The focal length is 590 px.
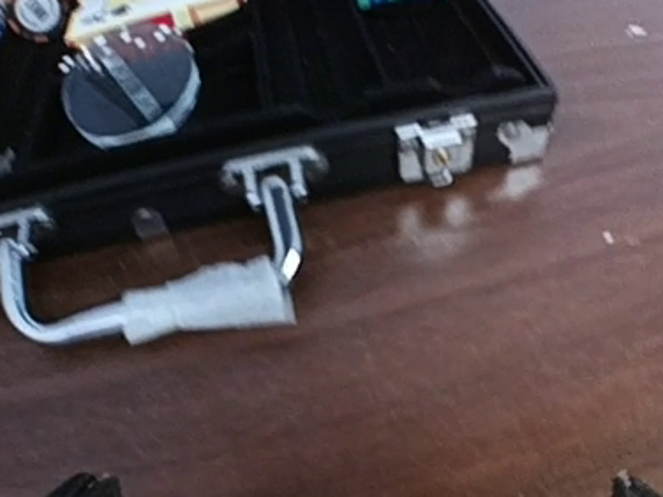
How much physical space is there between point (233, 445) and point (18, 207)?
0.353 feet

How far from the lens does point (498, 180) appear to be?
0.210 m

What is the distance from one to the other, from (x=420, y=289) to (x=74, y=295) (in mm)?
120

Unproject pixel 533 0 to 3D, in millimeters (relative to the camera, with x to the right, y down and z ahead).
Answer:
(108, -131, 284)

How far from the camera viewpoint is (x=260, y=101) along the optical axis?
0.724 feet

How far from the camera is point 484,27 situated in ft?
0.738

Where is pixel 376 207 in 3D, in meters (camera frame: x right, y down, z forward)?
(0.016, -0.015, 0.208)

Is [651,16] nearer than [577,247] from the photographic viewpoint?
No

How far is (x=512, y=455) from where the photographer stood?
15.0 cm

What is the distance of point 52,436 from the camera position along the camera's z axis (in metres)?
0.166

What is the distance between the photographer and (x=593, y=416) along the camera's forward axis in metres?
0.152

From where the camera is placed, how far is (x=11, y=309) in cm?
17.7

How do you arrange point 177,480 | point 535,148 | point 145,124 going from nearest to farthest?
1. point 177,480
2. point 535,148
3. point 145,124

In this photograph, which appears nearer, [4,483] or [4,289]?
[4,483]

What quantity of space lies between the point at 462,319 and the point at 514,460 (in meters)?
0.047

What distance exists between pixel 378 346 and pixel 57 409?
0.104m

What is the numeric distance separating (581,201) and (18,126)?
251 mm

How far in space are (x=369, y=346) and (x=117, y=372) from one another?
0.080 metres

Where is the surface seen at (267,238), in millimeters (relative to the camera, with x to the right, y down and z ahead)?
(-22, -3, 205)

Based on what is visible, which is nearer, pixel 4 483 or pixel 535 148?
pixel 4 483

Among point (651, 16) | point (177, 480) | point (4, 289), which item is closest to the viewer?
point (177, 480)

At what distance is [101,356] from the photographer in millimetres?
182

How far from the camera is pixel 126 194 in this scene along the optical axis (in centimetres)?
18.8
